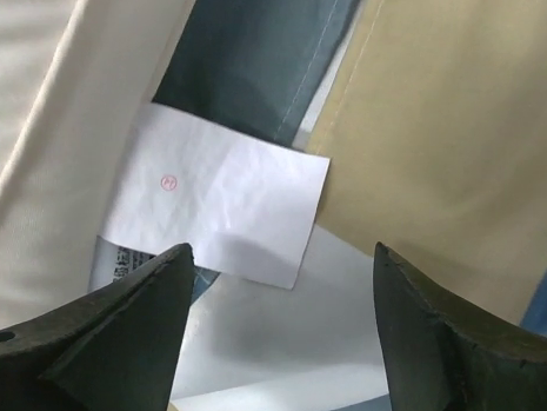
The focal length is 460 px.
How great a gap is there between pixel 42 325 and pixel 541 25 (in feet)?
0.549

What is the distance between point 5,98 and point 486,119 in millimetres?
153

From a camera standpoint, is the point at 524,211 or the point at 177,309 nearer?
the point at 177,309

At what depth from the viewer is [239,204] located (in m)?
0.173

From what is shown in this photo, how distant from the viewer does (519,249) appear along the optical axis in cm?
16.4

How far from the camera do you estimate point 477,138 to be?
0.158 metres

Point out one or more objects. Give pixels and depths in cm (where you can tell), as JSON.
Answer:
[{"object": "pillowcase", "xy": [18, 132]}, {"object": "pillow", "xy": [7, 73], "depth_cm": 13.6}]

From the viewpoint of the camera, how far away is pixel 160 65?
0.155 metres

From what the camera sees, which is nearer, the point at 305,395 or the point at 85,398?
the point at 85,398

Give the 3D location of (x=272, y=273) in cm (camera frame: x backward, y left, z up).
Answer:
(-18.0, 0.0, -2.6)

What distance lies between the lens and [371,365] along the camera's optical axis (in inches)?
7.37

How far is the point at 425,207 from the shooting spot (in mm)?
171

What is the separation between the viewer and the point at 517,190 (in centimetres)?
15.8

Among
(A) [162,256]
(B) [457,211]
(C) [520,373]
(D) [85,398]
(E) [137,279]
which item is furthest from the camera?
(B) [457,211]

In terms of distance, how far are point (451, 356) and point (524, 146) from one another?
109mm

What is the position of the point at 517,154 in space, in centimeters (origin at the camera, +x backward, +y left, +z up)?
(-15.5, -8.4, 1.8)

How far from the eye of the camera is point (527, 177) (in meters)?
0.156
